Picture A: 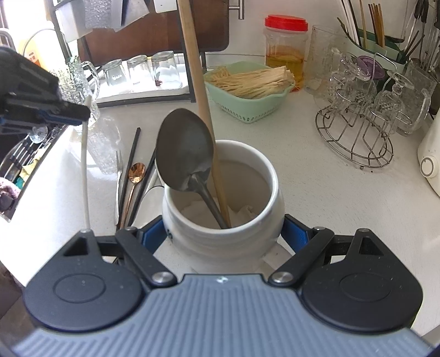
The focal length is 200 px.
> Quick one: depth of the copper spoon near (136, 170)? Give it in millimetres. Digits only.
284
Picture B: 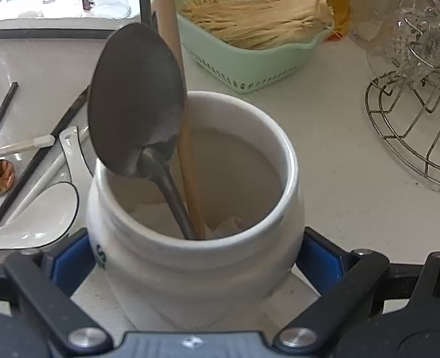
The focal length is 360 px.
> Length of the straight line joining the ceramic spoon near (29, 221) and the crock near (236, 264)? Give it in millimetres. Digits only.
192
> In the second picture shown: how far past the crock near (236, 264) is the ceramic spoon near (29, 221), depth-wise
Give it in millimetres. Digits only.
131
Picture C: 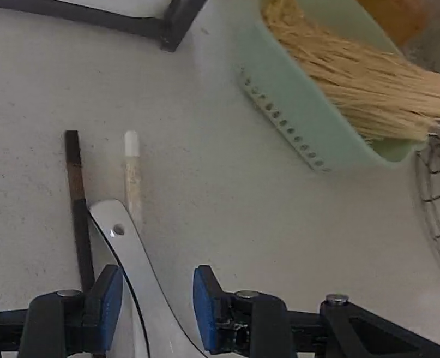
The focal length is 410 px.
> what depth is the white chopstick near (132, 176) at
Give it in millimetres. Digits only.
210
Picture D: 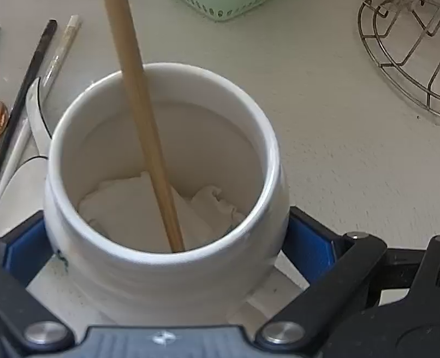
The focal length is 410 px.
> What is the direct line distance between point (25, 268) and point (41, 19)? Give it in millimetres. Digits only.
286
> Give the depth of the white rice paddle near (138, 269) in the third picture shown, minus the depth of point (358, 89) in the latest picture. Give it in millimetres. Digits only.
-107
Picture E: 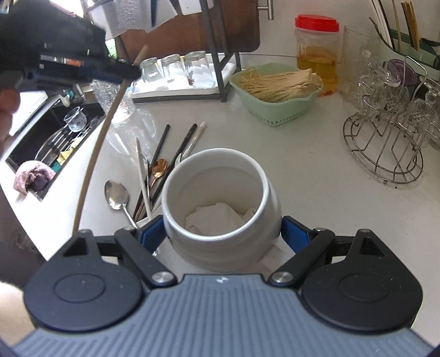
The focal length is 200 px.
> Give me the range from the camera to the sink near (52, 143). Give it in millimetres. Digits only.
520
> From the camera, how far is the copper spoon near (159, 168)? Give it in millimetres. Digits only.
313
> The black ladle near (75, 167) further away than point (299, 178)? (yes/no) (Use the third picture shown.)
No.
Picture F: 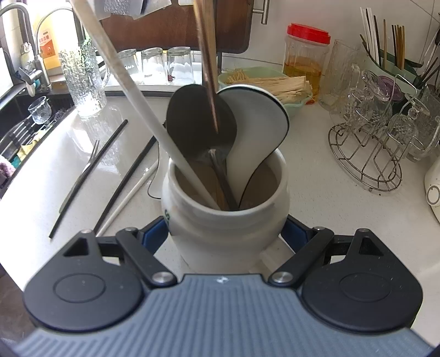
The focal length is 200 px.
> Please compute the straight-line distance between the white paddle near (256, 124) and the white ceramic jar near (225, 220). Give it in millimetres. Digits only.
48
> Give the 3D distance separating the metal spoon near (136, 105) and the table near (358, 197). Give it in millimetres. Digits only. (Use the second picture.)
221
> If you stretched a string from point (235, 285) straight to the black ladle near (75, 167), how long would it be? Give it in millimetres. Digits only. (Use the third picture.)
105
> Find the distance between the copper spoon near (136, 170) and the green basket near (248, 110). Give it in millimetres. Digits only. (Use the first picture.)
193
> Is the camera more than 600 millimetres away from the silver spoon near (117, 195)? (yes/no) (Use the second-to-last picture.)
No.
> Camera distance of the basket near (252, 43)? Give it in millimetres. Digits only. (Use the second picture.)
299
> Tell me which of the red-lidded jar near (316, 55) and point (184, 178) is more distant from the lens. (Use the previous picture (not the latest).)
red-lidded jar near (316, 55)
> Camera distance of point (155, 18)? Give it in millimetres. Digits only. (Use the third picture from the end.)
319
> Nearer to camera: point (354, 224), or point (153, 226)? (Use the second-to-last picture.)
point (153, 226)
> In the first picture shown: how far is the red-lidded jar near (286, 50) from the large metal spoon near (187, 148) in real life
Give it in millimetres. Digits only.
373
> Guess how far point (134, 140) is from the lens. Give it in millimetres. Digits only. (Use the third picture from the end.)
137
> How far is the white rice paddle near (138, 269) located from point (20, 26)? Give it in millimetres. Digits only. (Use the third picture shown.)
160
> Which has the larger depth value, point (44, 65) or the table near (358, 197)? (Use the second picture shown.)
point (44, 65)
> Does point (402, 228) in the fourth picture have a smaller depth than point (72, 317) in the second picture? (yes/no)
No.
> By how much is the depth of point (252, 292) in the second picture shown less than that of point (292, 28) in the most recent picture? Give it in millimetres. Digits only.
211
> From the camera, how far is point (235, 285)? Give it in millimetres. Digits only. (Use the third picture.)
217
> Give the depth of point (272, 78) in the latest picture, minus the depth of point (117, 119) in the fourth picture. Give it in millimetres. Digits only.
180
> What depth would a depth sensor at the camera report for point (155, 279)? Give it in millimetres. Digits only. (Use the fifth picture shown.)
56
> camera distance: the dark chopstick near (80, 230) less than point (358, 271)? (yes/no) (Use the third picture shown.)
Yes.
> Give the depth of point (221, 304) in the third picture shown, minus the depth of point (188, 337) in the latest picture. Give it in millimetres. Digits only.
70
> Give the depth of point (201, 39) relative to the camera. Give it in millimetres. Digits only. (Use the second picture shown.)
293
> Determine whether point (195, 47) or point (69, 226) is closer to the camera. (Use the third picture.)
point (69, 226)
